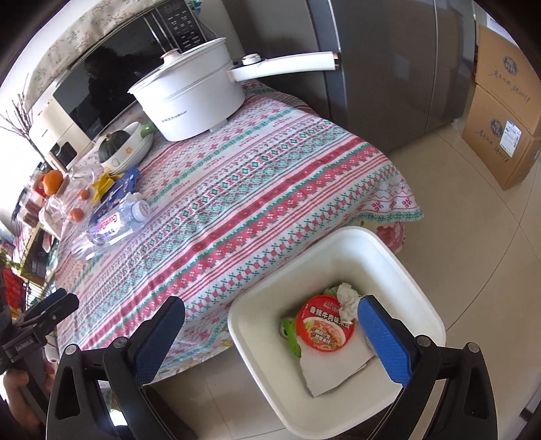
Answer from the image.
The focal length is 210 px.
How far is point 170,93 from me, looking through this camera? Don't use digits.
twenty-seven centimetres
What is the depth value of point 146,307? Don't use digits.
twenty-three centimetres
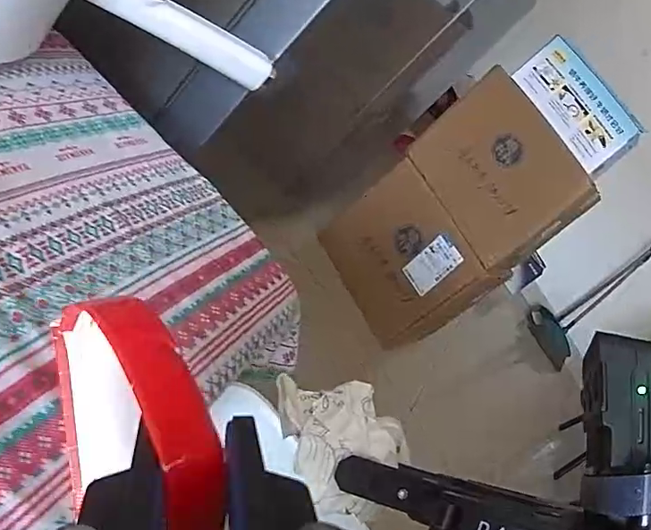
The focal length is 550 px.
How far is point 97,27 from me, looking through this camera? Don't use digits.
sixty-two centimetres
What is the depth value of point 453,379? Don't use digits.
one hundred forty-seven centimetres
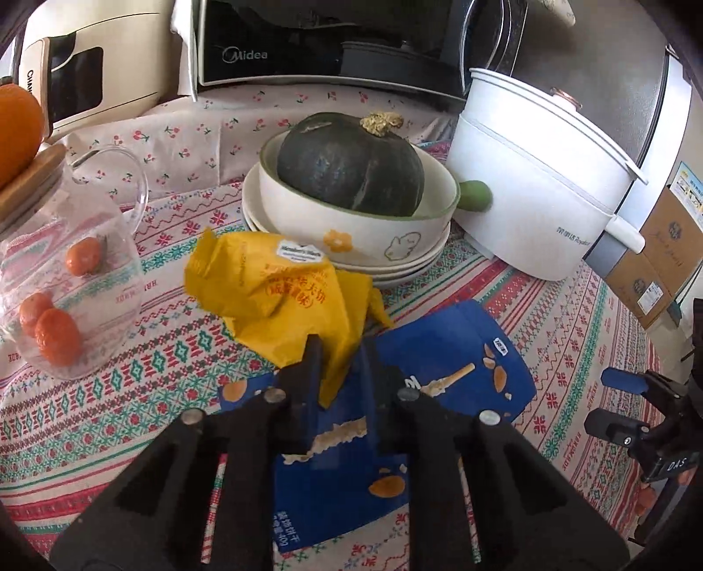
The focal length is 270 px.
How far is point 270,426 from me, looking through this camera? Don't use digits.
six centimetres
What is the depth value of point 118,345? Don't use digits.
thirteen centimetres
